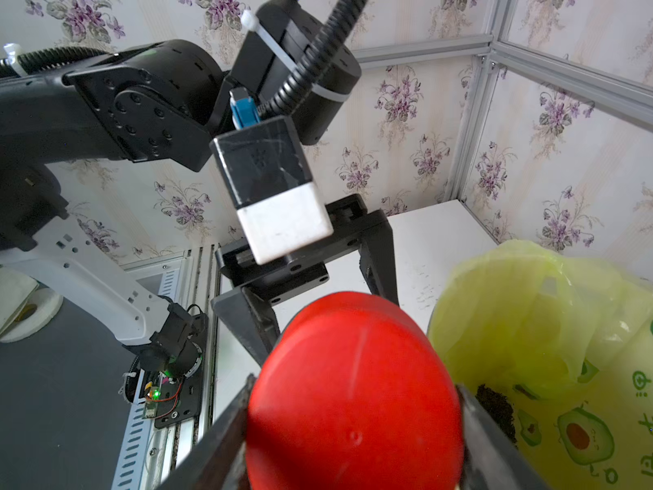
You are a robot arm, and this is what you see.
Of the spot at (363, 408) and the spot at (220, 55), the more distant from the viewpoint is the spot at (220, 55).
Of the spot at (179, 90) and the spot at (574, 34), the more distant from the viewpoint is the spot at (574, 34).
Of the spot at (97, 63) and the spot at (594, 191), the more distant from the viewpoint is the spot at (594, 191).
